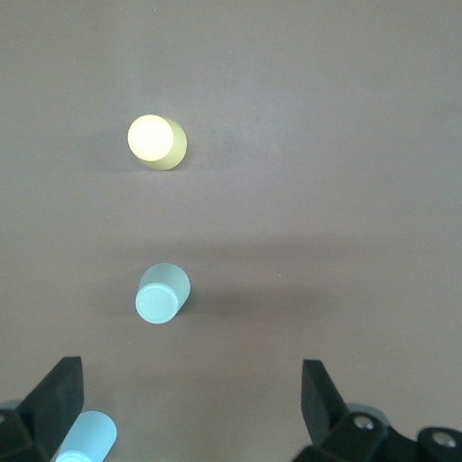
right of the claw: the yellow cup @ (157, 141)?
no

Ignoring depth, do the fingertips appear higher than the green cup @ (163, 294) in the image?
No.

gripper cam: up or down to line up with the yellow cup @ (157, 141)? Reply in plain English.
From the wrist cam's viewpoint, getting the tool on the yellow cup @ (157, 141) means going up.

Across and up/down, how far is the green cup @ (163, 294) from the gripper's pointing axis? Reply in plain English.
In the gripper frame, pointing the fingers straight at the green cup @ (163, 294) calls for a shift of 6 cm to the left and 6 cm down.

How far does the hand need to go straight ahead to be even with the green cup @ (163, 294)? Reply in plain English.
Projected onto the approach axis, the distance from the fingertips to the green cup @ (163, 294) comes to 32 cm.

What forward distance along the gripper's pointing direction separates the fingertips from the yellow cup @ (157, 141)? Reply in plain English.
The fingertips would draw level with the yellow cup @ (157, 141) after a forward move of 31 cm.

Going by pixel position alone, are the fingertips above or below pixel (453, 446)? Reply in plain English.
In the photo, the fingertips are above pixel (453, 446).

